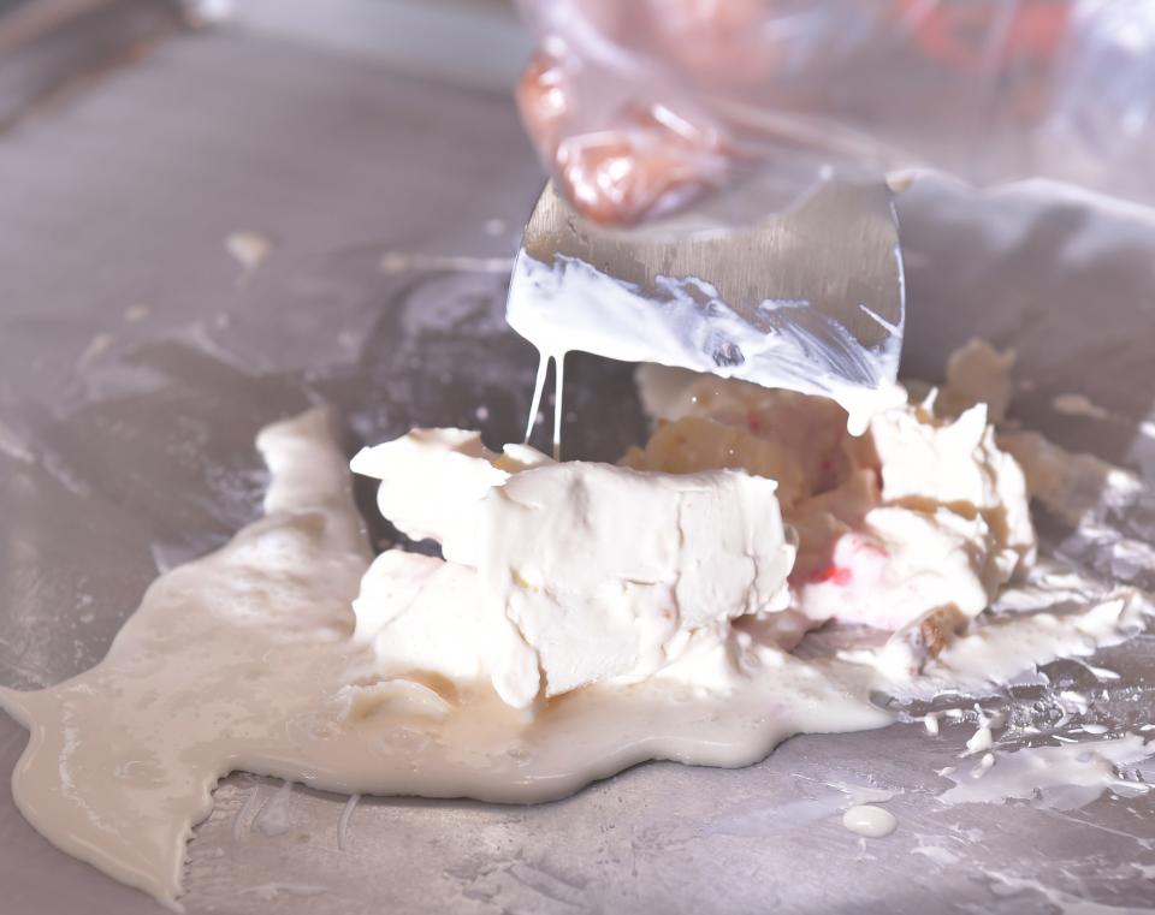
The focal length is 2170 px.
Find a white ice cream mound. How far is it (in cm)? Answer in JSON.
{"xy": [698, 536], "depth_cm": 51.6}
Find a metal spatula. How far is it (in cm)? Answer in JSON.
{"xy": [727, 296], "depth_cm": 53.7}
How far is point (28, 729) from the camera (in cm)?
51.8
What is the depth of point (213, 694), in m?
0.524
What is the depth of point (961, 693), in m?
0.535
